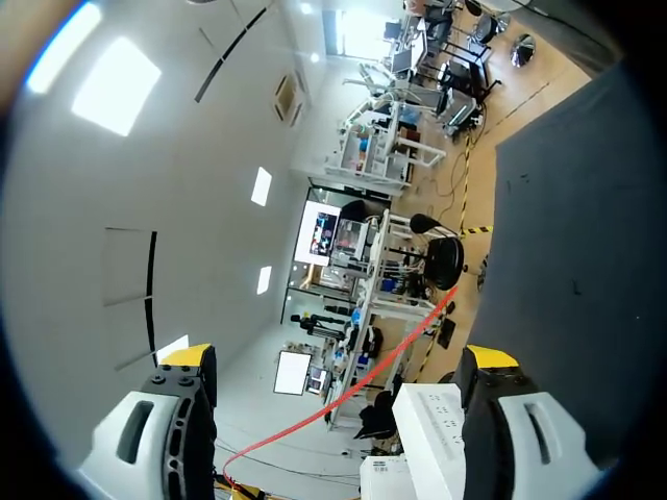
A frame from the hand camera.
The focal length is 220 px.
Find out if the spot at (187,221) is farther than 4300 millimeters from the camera no
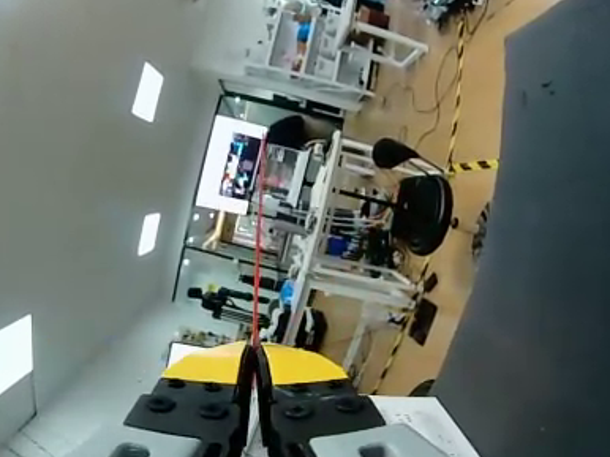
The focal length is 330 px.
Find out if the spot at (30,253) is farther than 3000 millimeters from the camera no
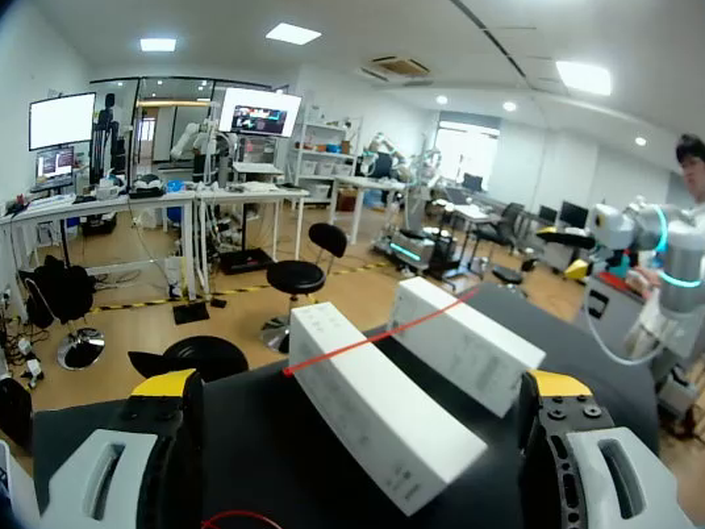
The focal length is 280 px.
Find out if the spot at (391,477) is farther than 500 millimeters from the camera no
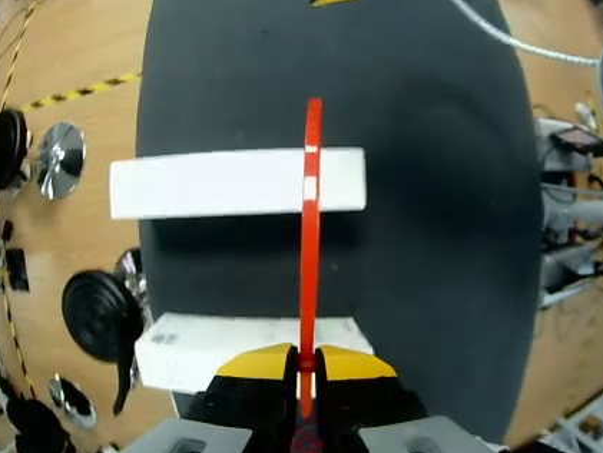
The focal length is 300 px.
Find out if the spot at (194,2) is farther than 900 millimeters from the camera no
